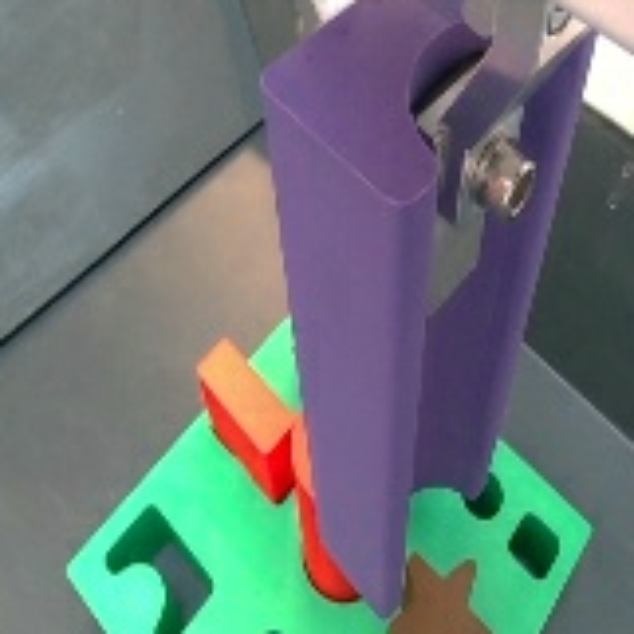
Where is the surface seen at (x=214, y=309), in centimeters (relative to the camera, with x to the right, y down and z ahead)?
(-8.3, -0.4, 51.8)

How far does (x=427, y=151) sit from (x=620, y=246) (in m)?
0.352

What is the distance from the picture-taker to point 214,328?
50.9 cm

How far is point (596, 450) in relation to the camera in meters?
0.444

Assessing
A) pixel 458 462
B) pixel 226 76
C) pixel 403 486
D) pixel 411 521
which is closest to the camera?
pixel 403 486

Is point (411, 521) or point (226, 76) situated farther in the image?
point (226, 76)

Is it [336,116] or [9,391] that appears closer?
[336,116]

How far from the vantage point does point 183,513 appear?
1.266 ft

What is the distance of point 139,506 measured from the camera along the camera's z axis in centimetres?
39.0

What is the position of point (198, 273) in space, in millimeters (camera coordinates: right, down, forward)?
(-100, -27, 536)

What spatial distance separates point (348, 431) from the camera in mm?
162

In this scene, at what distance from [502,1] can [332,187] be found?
0.041m

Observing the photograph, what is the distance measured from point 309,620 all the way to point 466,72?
0.944 feet

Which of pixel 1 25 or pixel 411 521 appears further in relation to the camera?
pixel 1 25

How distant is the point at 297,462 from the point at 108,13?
39.9 centimetres

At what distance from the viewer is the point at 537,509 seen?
37.5 centimetres

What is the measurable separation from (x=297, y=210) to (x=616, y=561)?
14.87 inches

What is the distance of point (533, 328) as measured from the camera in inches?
18.87

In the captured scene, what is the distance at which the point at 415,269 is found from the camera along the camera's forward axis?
4.41 inches

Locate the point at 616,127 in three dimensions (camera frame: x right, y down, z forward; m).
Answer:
(0.191, -0.091, 0.379)

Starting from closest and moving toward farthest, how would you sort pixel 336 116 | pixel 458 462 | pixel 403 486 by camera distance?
1. pixel 336 116
2. pixel 403 486
3. pixel 458 462

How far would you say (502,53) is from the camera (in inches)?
4.58

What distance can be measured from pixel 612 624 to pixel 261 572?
0.766 feet
